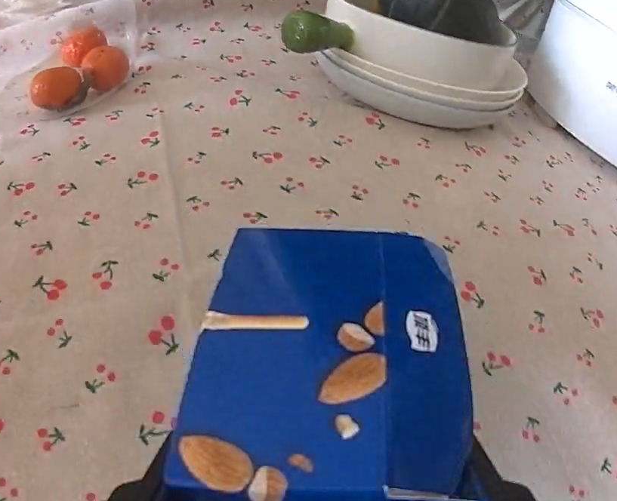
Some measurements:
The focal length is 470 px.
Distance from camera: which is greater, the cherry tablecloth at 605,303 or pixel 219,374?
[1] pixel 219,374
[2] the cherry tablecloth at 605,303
2
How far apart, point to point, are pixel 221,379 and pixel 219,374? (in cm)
0.2 cm.
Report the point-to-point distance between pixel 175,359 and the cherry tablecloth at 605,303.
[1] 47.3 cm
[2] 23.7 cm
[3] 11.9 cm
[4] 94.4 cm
2
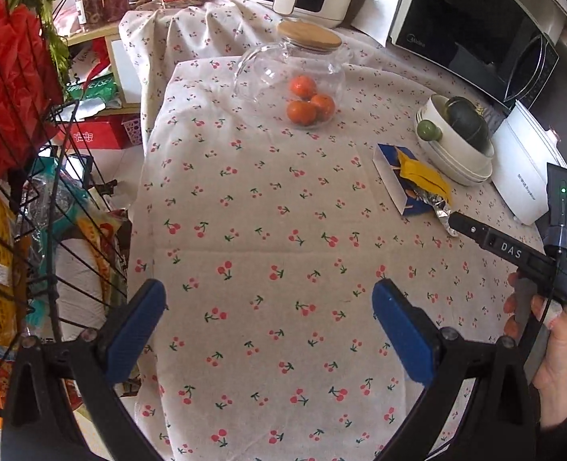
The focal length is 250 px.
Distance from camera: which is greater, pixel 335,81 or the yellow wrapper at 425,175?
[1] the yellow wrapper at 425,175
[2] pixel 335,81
2
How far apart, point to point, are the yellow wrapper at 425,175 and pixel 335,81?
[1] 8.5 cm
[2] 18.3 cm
2
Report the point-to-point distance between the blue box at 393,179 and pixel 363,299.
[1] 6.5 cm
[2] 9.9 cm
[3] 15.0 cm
3
